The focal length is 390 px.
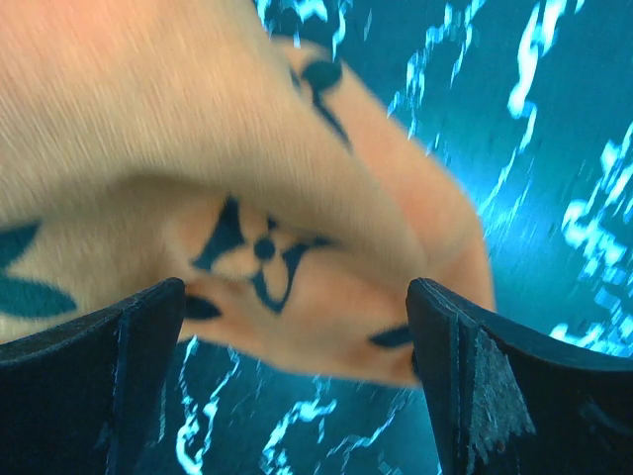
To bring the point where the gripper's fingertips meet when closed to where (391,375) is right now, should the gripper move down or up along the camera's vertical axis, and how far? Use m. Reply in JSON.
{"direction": "down", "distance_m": 0.050}

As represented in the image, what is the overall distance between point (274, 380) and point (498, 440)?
0.146 m

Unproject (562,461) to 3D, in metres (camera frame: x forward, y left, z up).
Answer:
(0.066, -0.042, -0.038)

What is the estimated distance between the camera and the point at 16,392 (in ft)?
0.204

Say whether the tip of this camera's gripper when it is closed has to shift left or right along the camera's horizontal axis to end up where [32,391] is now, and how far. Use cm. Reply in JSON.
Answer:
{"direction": "left", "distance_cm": 4.0}

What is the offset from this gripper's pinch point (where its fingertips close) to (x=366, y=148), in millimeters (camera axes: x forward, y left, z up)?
(31, -31, 60)

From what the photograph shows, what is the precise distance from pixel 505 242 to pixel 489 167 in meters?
0.036

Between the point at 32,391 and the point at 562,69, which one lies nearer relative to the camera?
the point at 32,391

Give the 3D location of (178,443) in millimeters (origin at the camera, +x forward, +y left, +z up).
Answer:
(222, 80, -117)

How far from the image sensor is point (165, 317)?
129mm

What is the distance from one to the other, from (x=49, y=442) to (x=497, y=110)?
198 millimetres

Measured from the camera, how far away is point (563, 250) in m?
0.177

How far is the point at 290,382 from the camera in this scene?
207 millimetres

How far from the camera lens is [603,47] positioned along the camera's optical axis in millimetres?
170

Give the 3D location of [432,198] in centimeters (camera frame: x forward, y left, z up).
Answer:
(17.7, -5.3, 1.9)

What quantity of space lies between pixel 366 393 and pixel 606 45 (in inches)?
7.70

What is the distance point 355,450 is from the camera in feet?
0.661

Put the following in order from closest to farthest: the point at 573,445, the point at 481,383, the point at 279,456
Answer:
the point at 573,445
the point at 481,383
the point at 279,456

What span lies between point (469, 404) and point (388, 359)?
0.314 ft

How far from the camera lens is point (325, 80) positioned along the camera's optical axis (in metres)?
0.185

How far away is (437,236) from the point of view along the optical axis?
175 millimetres

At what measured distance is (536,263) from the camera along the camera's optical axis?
17.9 cm

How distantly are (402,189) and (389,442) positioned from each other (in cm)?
12.8

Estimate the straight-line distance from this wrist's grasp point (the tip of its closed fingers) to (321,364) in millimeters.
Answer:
66

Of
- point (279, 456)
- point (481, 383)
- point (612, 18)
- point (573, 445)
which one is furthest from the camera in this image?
point (279, 456)

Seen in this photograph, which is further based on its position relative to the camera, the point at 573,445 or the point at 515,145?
the point at 515,145

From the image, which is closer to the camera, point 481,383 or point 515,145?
point 481,383
